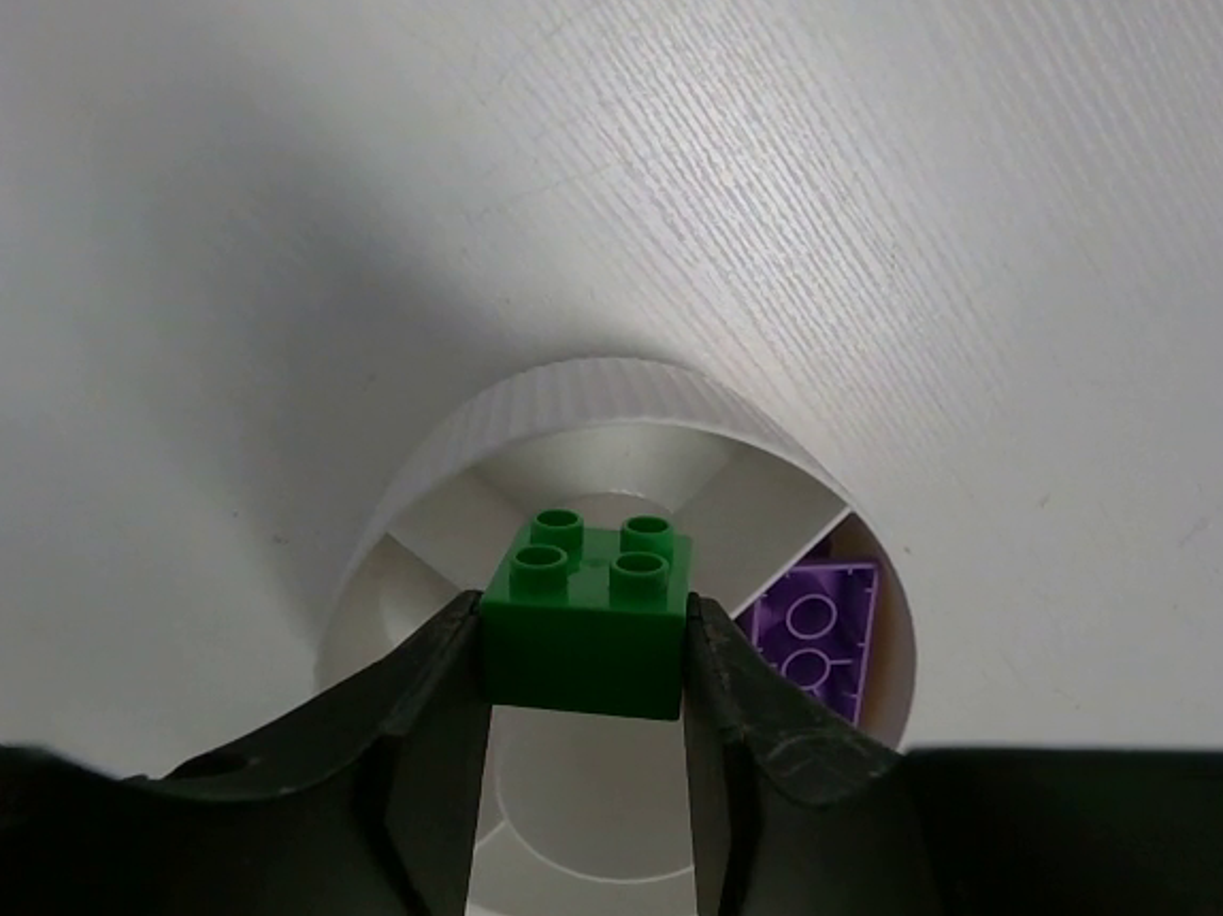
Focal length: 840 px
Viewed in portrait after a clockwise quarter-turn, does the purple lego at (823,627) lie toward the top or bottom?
Bottom.

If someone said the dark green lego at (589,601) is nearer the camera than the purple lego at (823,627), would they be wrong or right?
Right.

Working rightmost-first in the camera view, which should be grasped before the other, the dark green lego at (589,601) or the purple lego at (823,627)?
The purple lego.

